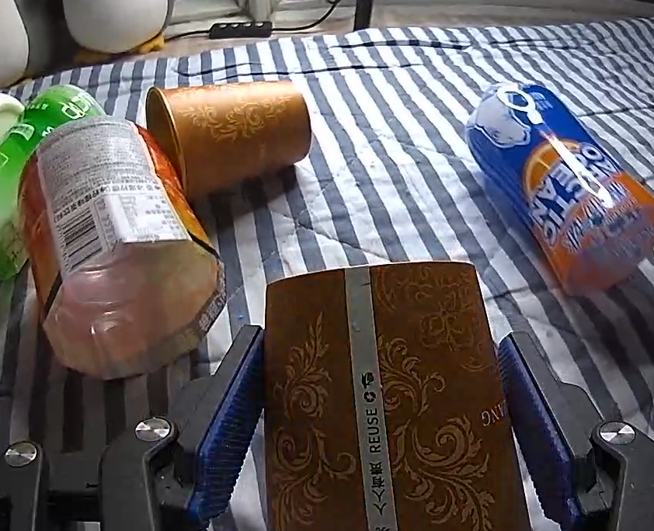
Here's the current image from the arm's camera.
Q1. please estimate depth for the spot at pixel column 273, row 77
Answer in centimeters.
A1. 37.9 centimeters

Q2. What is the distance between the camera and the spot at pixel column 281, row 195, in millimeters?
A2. 282 millimeters

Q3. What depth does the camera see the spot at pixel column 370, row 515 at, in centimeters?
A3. 8.6 centimeters

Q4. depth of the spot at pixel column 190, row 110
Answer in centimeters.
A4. 23.0 centimeters

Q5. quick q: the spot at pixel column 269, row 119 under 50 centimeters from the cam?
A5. yes

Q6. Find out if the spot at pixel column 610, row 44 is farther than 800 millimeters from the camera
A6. no

